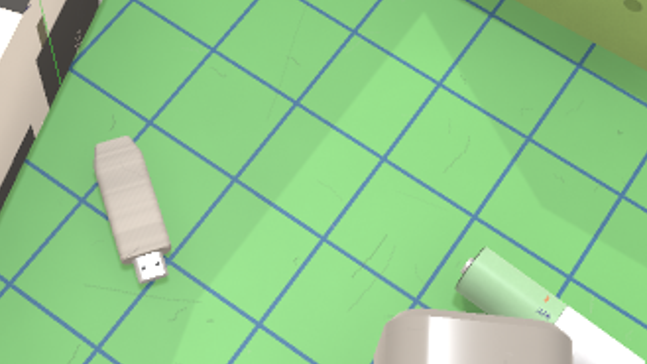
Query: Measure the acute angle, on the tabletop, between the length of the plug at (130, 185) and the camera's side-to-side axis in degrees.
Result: 70
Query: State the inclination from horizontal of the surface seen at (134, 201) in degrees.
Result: 0
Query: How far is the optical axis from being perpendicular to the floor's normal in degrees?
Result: 65
